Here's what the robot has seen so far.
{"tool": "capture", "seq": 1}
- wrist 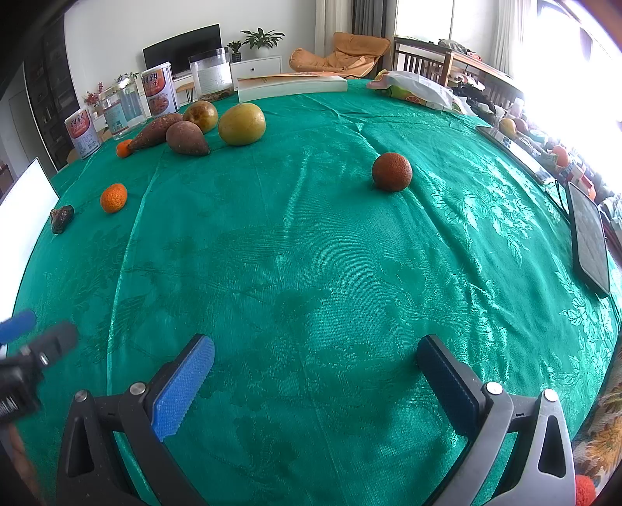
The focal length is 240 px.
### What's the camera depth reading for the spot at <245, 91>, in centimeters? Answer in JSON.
{"result_cm": 32.9}

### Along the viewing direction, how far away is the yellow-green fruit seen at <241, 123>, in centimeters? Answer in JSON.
{"result_cm": 20.5}

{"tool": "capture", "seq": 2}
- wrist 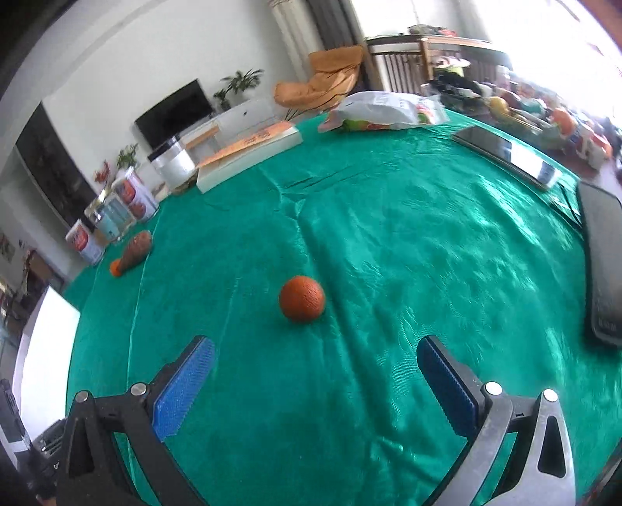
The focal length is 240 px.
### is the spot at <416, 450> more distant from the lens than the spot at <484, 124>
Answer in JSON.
{"result": false}

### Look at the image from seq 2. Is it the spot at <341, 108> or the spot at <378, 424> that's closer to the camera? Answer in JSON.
{"result": "spot at <378, 424>"}

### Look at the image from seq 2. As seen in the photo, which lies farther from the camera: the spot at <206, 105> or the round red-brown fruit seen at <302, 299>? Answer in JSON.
{"result": "spot at <206, 105>"}

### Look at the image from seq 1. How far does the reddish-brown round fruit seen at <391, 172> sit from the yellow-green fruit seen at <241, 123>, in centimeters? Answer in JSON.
{"result_cm": 15.7}

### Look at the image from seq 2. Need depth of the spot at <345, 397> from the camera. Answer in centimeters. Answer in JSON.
{"result_cm": 13.2}

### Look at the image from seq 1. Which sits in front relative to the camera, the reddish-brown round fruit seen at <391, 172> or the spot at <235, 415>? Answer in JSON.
{"result": "spot at <235, 415>"}

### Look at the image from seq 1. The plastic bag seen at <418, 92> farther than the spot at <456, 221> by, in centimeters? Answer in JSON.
{"result_cm": 16.1}

